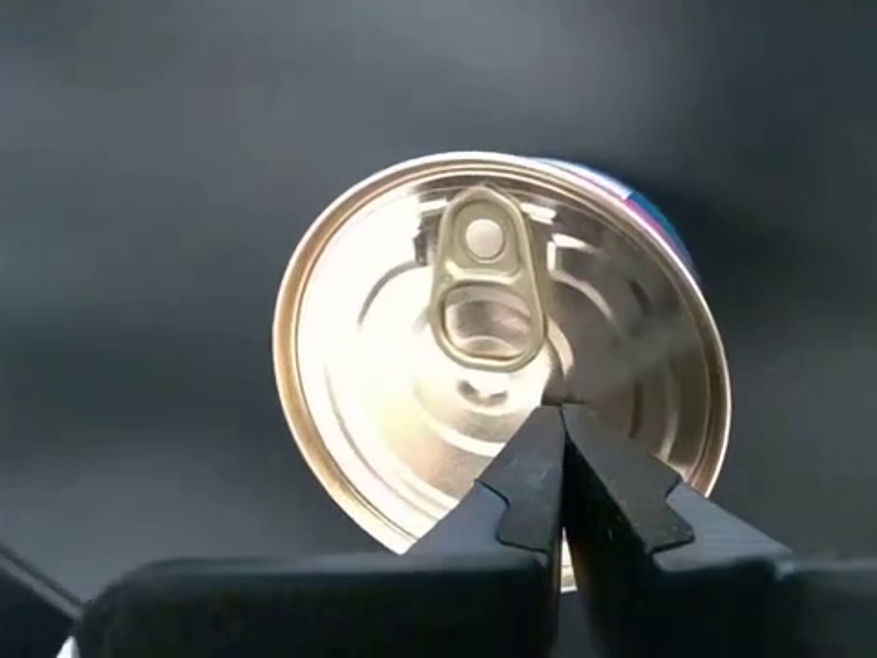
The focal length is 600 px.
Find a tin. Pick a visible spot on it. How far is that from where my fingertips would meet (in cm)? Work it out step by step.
Where the fingertips would meet: pixel (568, 432), depth ≈ 10.9 cm
Tin: pixel (490, 293), depth ≈ 11.0 cm
Forward = object depth - fingertip depth = 11.0 - 10.9 = 0.1 cm
Right of the fingertips ≈ -1.4 cm
Down from the fingertips ≈ -2.5 cm
Distance = √(forward² + right² + down²) = √(0.1² + (-1.4)² + (-2.5)²) = 2.9 cm
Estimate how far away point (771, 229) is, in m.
0.124
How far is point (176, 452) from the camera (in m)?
0.199
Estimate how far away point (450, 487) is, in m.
0.122
